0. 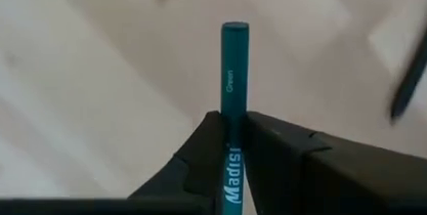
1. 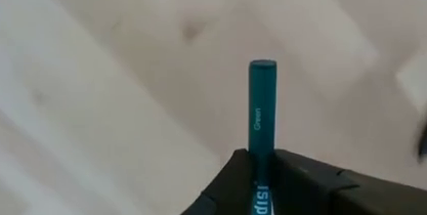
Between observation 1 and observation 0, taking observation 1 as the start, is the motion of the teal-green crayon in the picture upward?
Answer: yes
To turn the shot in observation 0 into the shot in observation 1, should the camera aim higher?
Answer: yes
